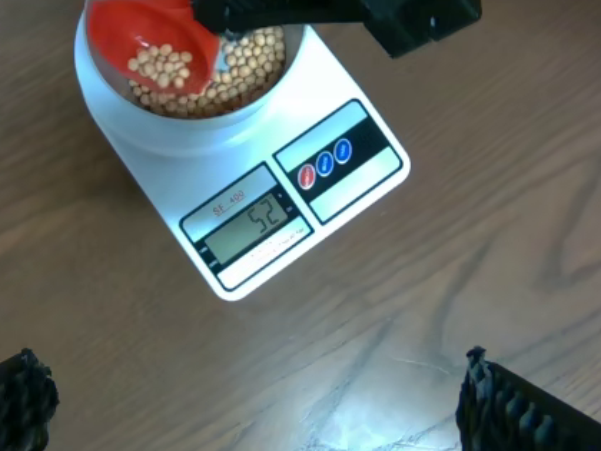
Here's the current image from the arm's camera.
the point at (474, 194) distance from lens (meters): 0.324
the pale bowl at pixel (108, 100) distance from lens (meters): 0.241
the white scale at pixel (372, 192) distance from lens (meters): 0.306
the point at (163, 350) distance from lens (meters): 0.294
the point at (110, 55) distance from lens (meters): 0.225
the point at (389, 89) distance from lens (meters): 0.331
